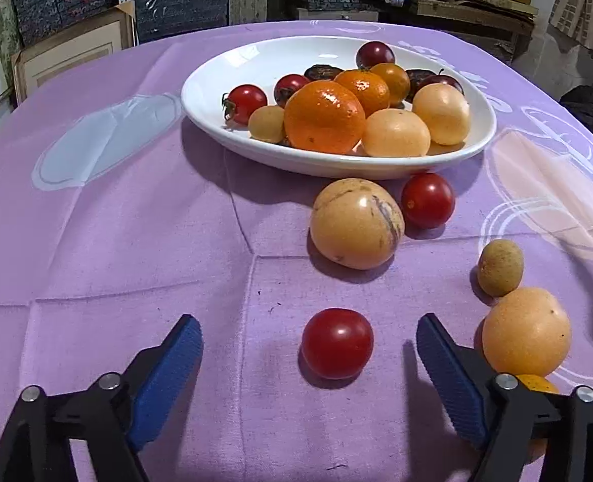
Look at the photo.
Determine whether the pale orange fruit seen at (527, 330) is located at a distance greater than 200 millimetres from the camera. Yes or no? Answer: no
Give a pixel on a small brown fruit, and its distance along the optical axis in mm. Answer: (501, 261), 125 millimetres
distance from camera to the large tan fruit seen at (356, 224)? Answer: The camera is 130 millimetres from the large tan fruit seen at (356, 224).
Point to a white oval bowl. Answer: (227, 76)
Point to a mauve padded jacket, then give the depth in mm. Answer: I don't see a mauve padded jacket.
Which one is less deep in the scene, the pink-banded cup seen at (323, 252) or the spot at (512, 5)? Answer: I can't answer that: there isn't a pink-banded cup in the photo.
